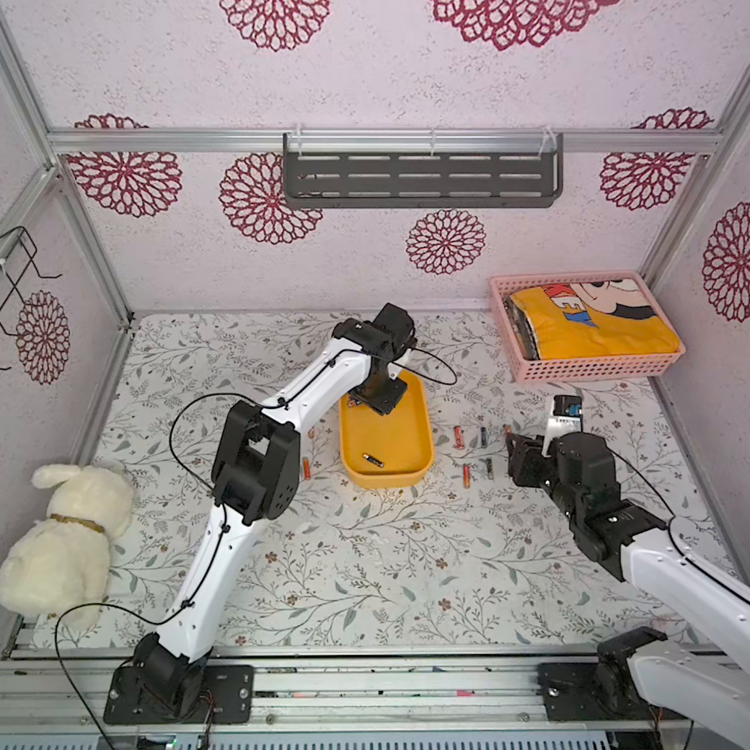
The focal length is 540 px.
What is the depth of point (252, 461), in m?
0.657
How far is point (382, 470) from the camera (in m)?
0.977
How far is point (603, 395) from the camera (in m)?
1.098
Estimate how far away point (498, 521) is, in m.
0.927
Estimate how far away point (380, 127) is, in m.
0.948
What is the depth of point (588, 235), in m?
1.151
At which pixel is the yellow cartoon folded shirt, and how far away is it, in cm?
(590, 319), 113.2 cm
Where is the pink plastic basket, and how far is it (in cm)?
(556, 325), 109.1 cm
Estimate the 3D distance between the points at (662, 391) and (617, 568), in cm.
68.9
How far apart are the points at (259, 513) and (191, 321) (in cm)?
71.1
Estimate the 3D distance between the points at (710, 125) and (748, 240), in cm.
22.1
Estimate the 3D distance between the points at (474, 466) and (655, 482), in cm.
32.6
